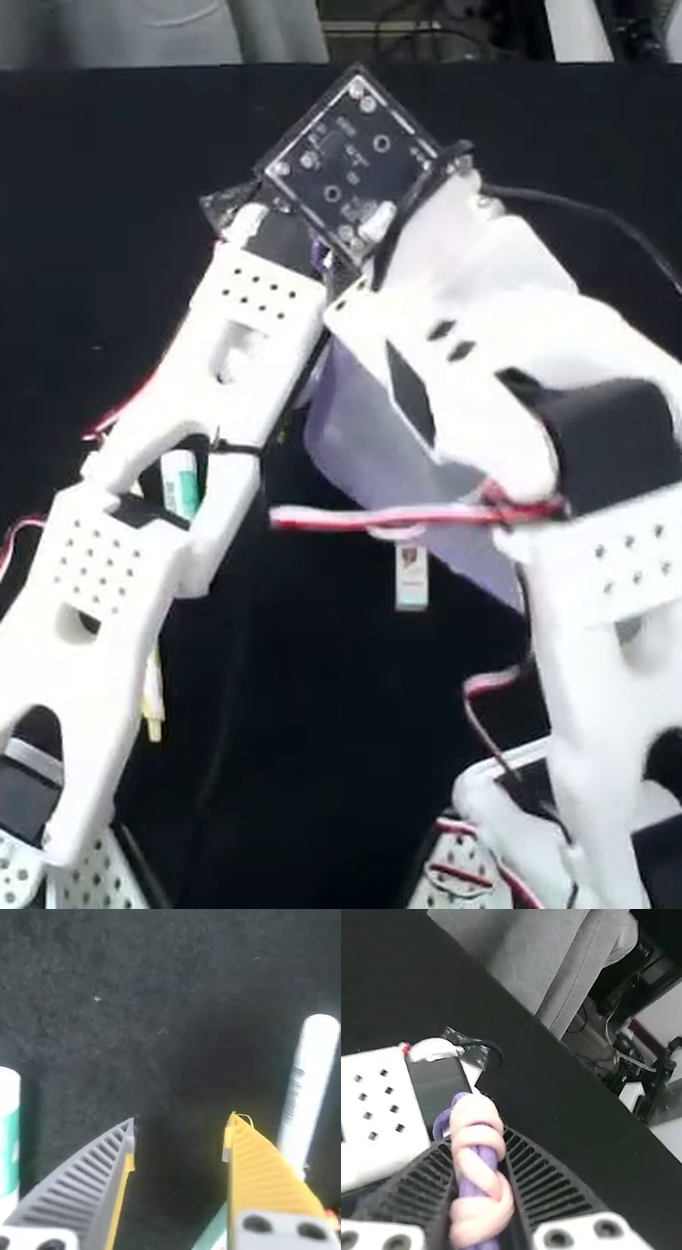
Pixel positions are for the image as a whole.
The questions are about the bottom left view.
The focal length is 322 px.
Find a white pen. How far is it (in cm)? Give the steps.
Position in the image: (312, 1086)
Edge pixels: (288, 1091), (323, 1099)
Apparent size = sqrt((323 - 288)^2 + (1099 - 1091)^2) = 36 px
True size: about 1.6 cm
Distance = focal length * true size / apparent size = 322 * 1.6 / 36 = 14.3 cm
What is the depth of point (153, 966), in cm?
12.1
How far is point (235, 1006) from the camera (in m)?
0.13
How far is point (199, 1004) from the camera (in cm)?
12.7
